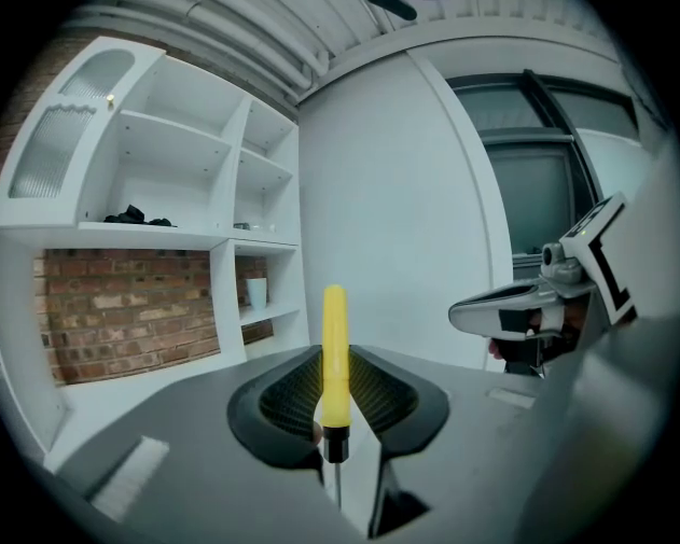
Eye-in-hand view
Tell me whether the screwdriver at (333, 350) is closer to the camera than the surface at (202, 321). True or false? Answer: True
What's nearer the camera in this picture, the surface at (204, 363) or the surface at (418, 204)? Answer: The surface at (204, 363)
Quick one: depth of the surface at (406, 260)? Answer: 0.751 meters
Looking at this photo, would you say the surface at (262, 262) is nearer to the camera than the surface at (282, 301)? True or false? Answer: False
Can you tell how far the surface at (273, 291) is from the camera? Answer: 0.747 meters
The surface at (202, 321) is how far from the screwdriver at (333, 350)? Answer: 0.755 meters
